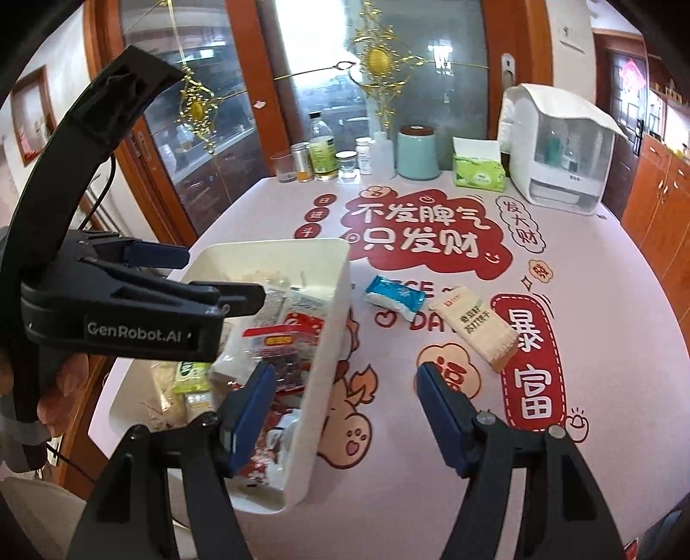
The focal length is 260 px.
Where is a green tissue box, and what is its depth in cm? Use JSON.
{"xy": [475, 173], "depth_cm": 52.9}
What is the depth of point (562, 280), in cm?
33.5
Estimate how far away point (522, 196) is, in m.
0.52
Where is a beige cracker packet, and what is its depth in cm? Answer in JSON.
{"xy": [463, 309], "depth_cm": 31.8}
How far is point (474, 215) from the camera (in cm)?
48.4
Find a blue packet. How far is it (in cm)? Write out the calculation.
Location: (384, 292)
Edges: (370, 284), (420, 308)
Apparent size = √((420 - 370)² + (308 - 284)²) = 55 px
True size ≈ 7.7 cm
Distance = focal length × true size / apparent size = 260 × 7.7 / 55 = 36.4 cm
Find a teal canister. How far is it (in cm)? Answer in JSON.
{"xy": [418, 164], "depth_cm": 58.0}
